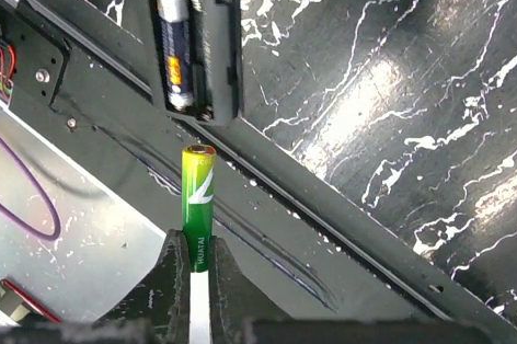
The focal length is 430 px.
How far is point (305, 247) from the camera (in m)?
0.41
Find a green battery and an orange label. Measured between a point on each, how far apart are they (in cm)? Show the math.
Green battery: at (198, 156), depth ~ 12.6 cm
Orange label: at (174, 65), depth ~ 15.2 cm
Gap in the image plane ~ 3.6 cm
Depth gap = 15.2 - 12.6 = 2.6 cm
Straight-line distance = sqrt(gap in the image plane**2 + depth gap**2) = sqrt(3.6**2 + 2.6**2) = 4.4 cm
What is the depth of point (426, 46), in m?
0.30
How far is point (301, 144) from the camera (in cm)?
36.9
